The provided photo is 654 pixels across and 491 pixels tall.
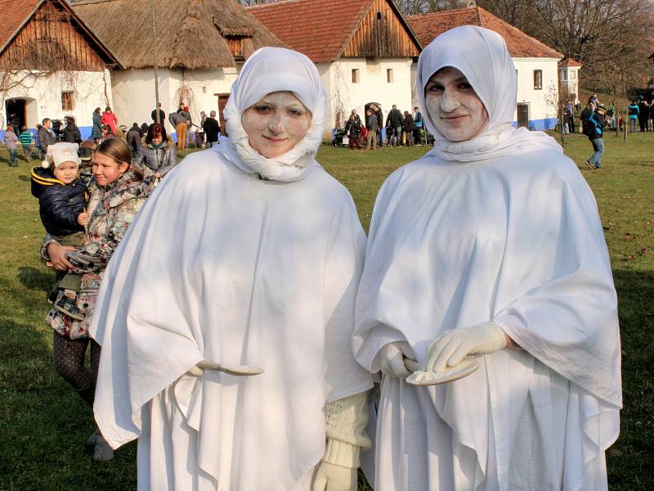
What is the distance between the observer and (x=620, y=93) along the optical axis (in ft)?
173

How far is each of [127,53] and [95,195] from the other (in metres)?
33.2

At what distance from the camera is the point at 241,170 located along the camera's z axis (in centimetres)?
311

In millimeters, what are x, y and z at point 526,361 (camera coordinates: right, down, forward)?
(644, 374, 2775)

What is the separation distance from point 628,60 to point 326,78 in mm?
28929

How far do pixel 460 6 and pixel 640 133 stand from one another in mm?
20713

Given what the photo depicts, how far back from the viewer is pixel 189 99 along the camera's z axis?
34.9 metres

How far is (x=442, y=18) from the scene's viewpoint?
152 ft

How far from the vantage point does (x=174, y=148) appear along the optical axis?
46.0ft

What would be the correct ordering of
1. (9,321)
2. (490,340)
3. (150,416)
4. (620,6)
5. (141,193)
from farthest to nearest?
(620,6), (9,321), (141,193), (150,416), (490,340)

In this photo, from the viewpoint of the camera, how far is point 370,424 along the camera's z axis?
3.27 meters

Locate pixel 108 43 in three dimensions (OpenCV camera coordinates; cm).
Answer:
(-988, -910, 3875)

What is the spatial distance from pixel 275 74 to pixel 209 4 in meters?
37.6

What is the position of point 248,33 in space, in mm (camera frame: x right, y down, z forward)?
(-3512, -9543, 38594)

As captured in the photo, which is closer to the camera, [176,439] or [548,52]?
[176,439]

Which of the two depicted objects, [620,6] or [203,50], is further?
[620,6]

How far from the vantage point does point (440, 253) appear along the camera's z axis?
2875 mm

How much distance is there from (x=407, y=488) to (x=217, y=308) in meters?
0.90

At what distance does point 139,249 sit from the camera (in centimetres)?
308

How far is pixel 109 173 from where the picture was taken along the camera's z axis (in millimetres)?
4895

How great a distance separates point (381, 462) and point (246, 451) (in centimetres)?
48

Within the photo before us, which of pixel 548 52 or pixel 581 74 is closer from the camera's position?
pixel 548 52

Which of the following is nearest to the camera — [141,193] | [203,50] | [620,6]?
[141,193]
